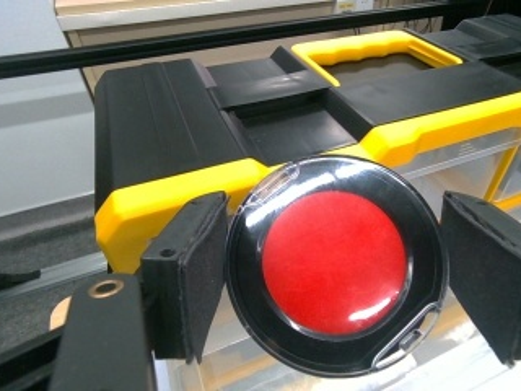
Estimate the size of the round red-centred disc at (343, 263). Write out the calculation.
Physical span ≈ 3.4 cm
Opposite edges: (262, 263), (406, 263)
Span in pixels = 406 - 262 = 144 px
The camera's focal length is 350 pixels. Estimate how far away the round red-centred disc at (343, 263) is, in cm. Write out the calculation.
Distance = focal length · physical span / span in pixels = 350 · 3.4 / 144 = 8.3 cm
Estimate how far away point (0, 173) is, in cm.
128.1
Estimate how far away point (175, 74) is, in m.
0.236
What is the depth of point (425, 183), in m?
0.227
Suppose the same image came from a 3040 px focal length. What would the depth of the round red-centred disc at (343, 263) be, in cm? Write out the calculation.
Distance = focal length · physical span / span in pixels = 3040 · 3.4 / 144 = 71.8 cm
